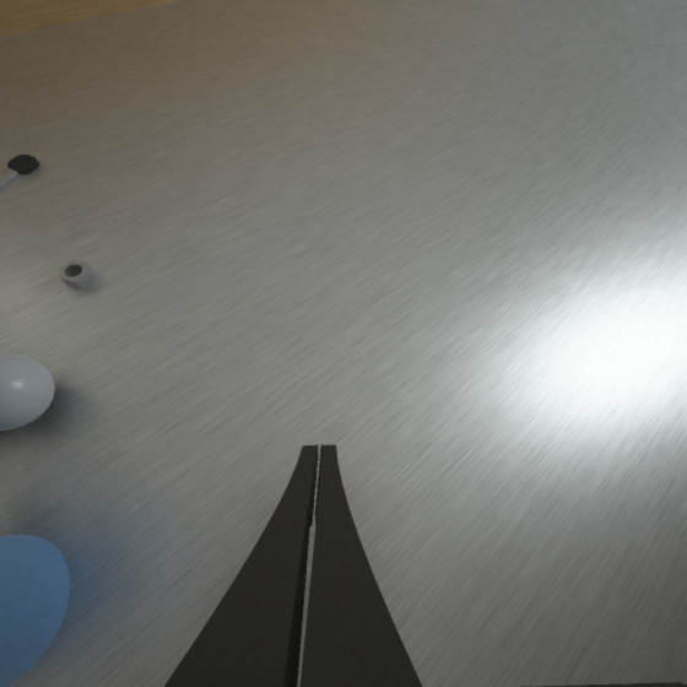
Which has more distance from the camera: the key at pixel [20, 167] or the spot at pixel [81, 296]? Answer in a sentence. In this photo, of the spot at pixel [81, 296] and the key at pixel [20, 167], the more distant one is the key at pixel [20, 167].
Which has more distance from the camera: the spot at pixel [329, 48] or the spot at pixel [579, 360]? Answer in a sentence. In this photo, of the spot at pixel [579, 360] and the spot at pixel [329, 48], the more distant one is the spot at pixel [329, 48].
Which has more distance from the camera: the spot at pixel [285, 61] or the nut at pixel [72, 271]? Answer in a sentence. In this photo, of the nut at pixel [72, 271] and the spot at pixel [285, 61], the more distant one is the spot at pixel [285, 61].
